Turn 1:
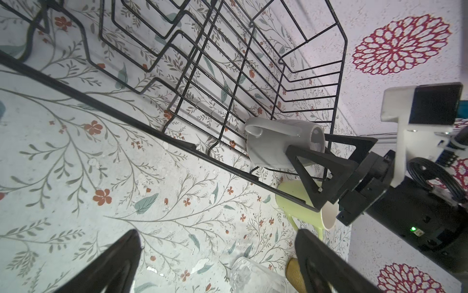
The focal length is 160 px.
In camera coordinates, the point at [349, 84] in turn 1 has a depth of 56 cm.
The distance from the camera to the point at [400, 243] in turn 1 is 61 cm.
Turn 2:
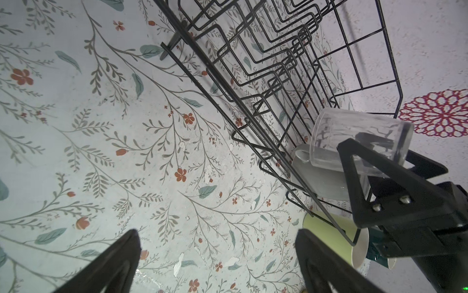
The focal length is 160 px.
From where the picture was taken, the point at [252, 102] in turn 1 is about 35 cm away.
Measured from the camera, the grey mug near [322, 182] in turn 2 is 28 cm away.
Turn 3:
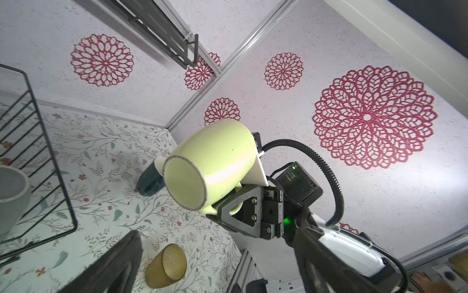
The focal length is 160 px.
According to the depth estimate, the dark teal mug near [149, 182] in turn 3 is 49 cm from the camera.
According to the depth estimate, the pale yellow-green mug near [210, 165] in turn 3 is 16 cm from the camera.
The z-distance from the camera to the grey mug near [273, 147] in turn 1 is 26 cm.
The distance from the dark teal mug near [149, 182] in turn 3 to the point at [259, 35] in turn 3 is 79 cm.
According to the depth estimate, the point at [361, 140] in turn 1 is 23 cm from the camera.
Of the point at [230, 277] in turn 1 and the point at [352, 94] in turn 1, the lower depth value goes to the point at [230, 277] in turn 1.
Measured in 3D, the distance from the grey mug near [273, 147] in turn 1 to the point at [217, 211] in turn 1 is 14 cm.
